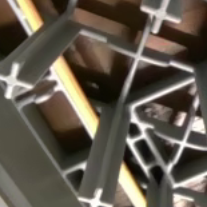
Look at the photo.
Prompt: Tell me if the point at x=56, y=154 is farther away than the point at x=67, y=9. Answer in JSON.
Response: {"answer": true}

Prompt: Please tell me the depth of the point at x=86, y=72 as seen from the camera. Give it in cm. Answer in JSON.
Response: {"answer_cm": 24.6}

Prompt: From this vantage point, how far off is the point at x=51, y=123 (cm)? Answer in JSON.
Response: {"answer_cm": 26.0}

